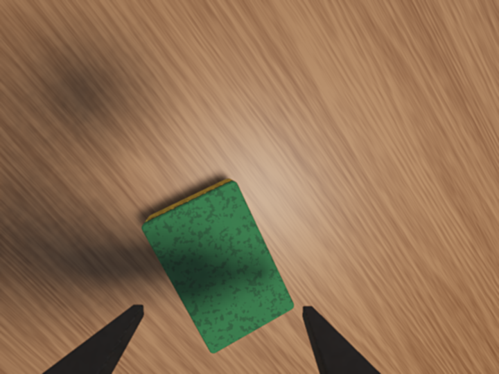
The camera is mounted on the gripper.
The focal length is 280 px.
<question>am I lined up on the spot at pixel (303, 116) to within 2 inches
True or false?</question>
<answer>False</answer>
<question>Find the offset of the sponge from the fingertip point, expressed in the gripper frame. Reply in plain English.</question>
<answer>Should be 0.2 inches to the left, 0.3 inches up and 1.4 inches forward.</answer>
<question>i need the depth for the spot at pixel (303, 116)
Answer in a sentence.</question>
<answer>It's 8.0 inches away.</answer>
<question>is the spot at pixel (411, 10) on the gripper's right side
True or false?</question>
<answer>True</answer>
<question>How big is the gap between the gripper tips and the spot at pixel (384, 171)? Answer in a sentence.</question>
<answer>That's about 6.4 inches.</answer>
